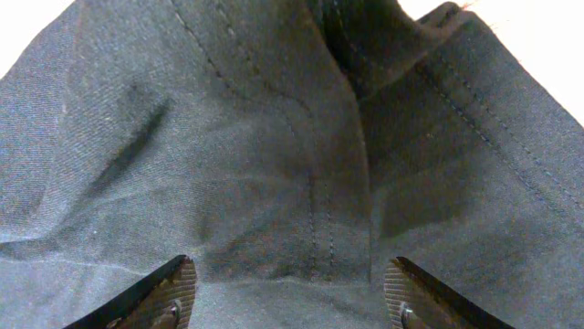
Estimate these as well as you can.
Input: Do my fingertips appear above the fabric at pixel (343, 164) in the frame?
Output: no
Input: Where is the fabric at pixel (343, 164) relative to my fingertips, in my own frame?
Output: right: 0.8 in, up: 1.0 in, forward: 1.0 in
